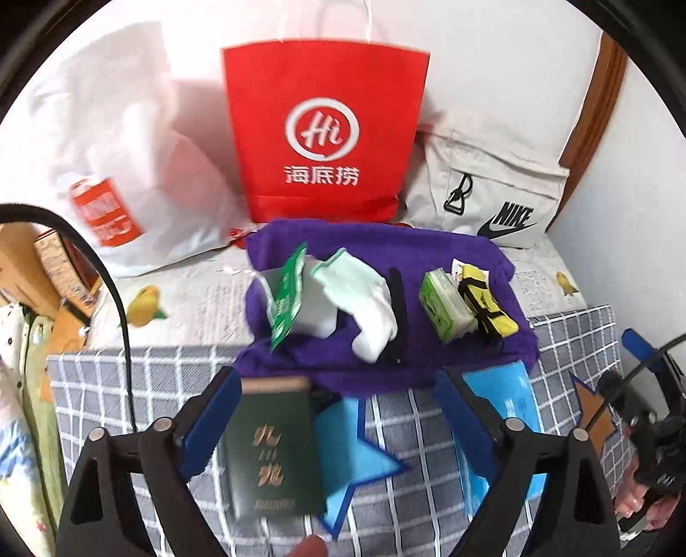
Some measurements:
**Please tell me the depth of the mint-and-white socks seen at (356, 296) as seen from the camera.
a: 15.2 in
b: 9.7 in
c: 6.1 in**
b

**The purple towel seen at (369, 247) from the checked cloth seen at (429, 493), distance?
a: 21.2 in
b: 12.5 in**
b

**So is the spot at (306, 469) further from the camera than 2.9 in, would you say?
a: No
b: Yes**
b

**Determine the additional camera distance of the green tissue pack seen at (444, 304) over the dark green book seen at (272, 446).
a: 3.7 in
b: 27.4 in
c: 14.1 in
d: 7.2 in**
a

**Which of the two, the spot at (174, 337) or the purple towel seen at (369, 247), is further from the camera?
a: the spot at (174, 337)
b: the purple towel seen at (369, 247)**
b

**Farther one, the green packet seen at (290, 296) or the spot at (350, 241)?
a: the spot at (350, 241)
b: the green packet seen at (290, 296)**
a

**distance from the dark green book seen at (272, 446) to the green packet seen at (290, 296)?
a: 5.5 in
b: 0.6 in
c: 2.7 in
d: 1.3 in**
a

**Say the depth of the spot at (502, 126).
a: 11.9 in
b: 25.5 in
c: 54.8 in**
a

